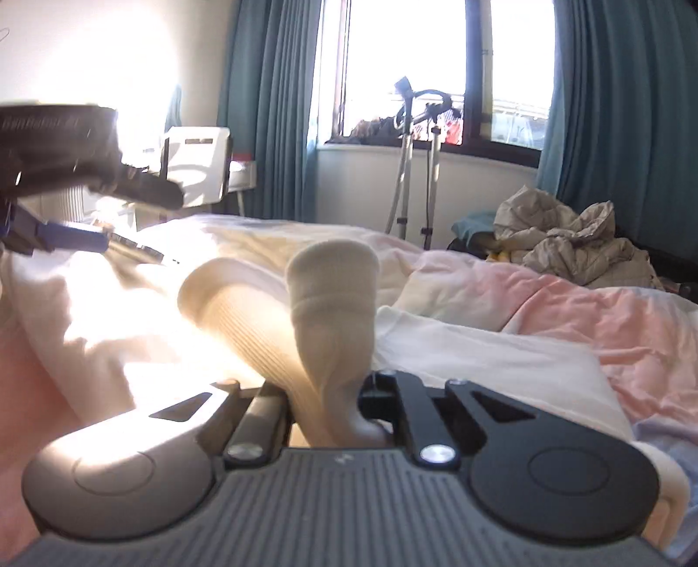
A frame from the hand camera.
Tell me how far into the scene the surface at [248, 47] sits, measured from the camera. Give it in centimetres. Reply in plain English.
Looking through the camera, the surface at [248, 47] is about 154 cm away.
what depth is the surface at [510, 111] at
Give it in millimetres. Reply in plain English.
The z-distance from the camera to the surface at [510, 111] is 1354 mm.
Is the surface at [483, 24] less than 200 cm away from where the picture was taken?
yep
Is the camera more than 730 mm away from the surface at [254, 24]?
yep
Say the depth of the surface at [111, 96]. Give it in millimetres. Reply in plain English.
The distance between the lens and the surface at [111, 96] is 1094 mm.
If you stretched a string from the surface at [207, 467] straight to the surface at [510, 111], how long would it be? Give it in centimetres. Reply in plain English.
Taking depth into account, the surface at [207, 467] and the surface at [510, 111] are 183 cm apart.
